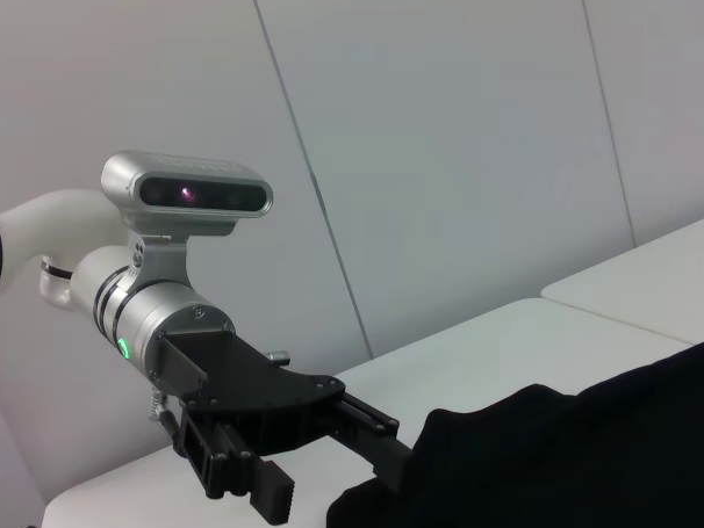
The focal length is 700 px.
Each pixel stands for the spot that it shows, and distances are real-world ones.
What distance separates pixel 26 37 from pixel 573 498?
0.670 metres

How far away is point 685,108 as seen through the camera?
91.7cm

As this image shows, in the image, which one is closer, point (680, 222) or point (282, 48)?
point (282, 48)

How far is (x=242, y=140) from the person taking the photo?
800mm

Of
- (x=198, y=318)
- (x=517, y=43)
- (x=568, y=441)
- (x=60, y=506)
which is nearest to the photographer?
(x=198, y=318)

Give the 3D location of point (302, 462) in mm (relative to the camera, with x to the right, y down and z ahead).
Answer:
(-43, 175, 621)

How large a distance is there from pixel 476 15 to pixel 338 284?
358 millimetres

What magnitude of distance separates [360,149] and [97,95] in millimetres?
294

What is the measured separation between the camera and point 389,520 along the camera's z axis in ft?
1.587

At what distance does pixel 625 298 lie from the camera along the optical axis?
0.751 m

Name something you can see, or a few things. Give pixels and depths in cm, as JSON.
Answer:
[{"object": "shirt", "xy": [583, 463], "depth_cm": 47.9}]

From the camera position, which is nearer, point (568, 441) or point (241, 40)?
point (568, 441)

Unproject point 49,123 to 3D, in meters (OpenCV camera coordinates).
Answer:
(-0.318, -0.148, 0.750)

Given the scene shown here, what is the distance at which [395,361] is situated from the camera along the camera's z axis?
78.2 centimetres

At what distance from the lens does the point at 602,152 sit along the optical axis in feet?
2.962

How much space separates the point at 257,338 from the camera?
843 mm

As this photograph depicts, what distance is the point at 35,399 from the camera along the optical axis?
79.0cm

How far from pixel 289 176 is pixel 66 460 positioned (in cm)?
41.1
